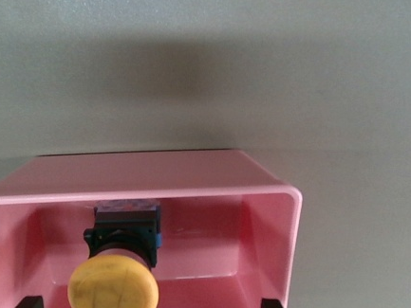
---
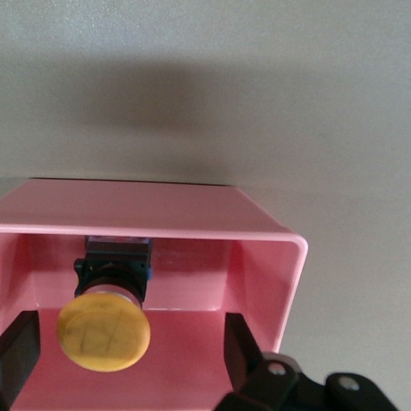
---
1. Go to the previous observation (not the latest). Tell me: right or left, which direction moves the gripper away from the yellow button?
right
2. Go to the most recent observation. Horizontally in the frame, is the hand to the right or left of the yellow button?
right
